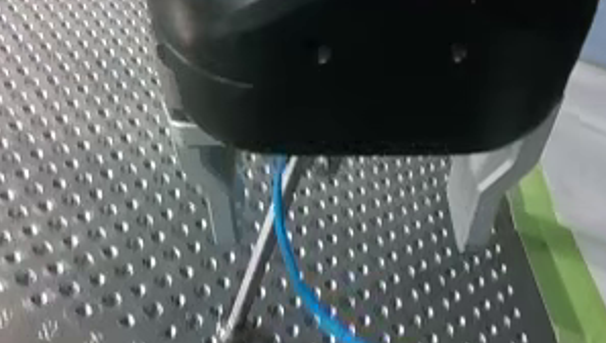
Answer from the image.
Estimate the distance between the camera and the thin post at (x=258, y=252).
The depth is 0.268 m.
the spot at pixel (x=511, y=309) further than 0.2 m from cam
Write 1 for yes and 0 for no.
1
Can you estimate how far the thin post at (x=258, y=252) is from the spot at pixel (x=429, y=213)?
Best guess: 0.202 m.
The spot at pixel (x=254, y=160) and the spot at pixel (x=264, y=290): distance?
Around 0.118 m, point to point.
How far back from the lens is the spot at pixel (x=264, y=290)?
0.329 m.
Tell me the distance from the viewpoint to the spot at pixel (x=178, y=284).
Somewhere near 0.313 m.
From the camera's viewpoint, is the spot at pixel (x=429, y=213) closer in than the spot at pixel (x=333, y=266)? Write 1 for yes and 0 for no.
0
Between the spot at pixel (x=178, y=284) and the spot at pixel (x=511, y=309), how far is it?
Looks like 0.207 m.
